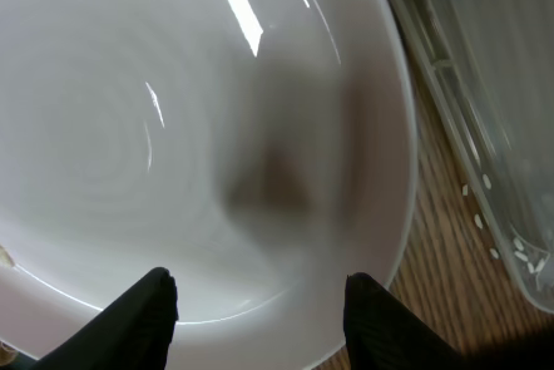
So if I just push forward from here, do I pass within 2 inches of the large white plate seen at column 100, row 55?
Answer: no
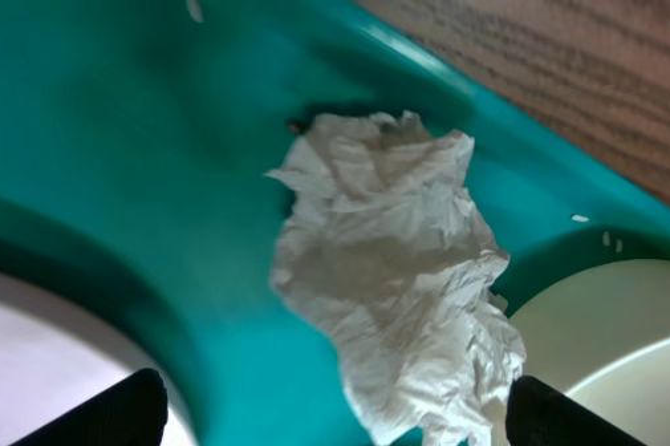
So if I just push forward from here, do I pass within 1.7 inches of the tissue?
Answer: yes
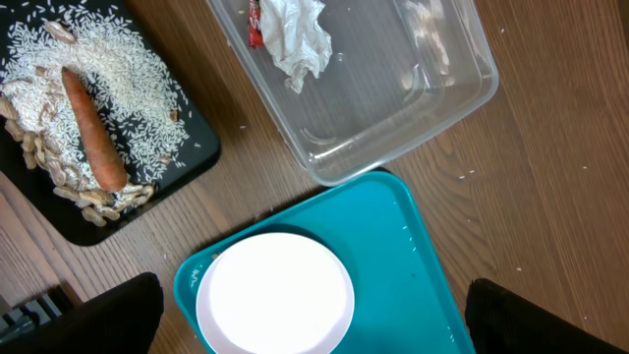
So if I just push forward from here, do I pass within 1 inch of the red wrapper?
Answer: no
